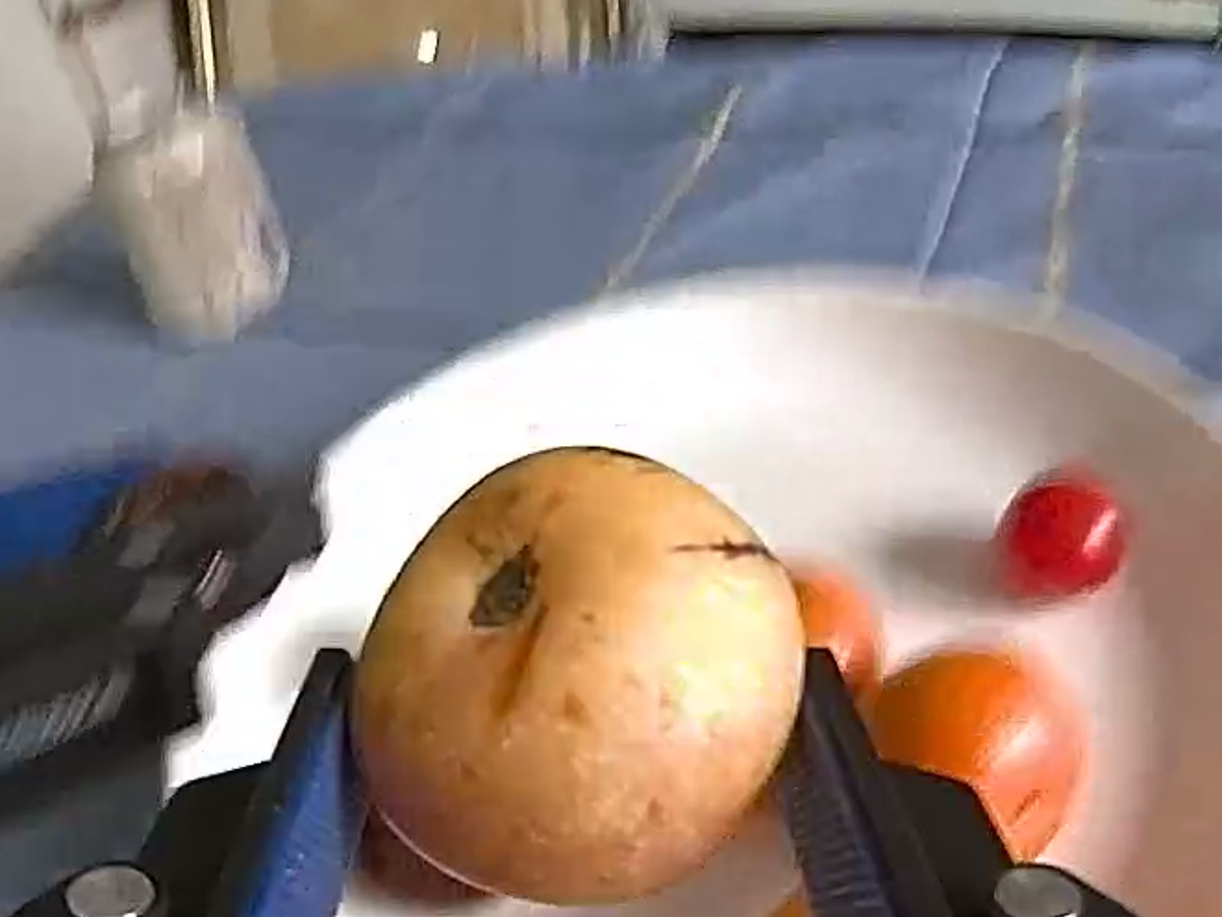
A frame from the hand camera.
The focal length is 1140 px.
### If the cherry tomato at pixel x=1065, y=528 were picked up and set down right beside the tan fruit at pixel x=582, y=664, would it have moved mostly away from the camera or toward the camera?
toward the camera

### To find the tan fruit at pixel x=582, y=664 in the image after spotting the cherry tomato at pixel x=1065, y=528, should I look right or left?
left

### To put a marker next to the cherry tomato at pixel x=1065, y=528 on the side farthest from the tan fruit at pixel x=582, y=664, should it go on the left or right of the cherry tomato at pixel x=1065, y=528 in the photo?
right

